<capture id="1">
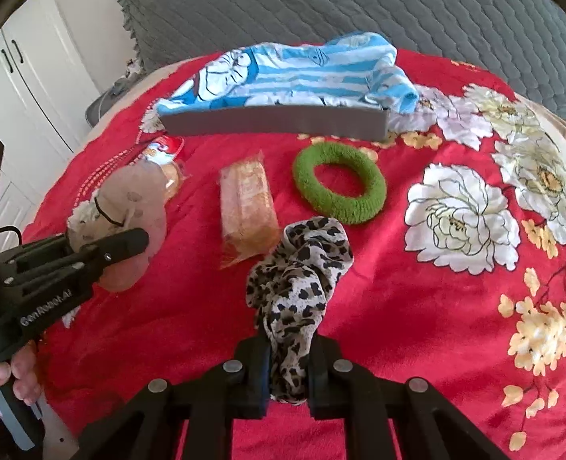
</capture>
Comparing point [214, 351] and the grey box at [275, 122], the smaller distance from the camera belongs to point [214, 351].
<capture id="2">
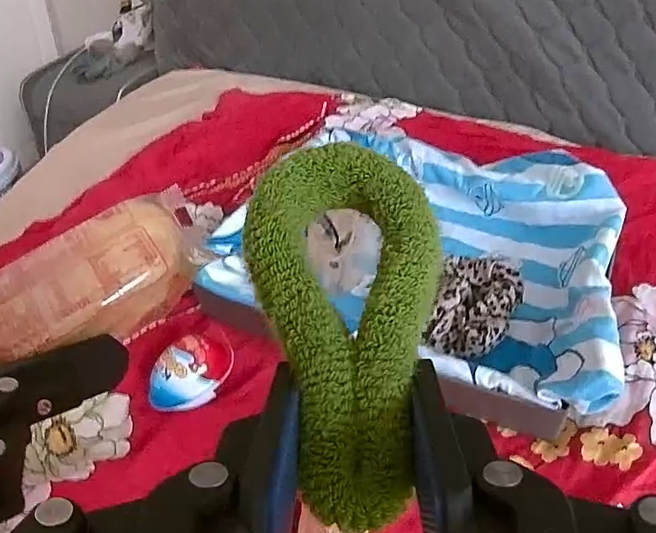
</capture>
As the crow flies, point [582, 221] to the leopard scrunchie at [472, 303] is 14 centimeters.
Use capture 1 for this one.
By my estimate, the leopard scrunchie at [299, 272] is 10 centimeters from the camera.
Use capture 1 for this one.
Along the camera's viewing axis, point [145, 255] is 15 centimeters out.
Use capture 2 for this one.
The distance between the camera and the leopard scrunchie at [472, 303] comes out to 36 centimeters.
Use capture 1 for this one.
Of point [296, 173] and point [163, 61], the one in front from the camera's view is point [296, 173].
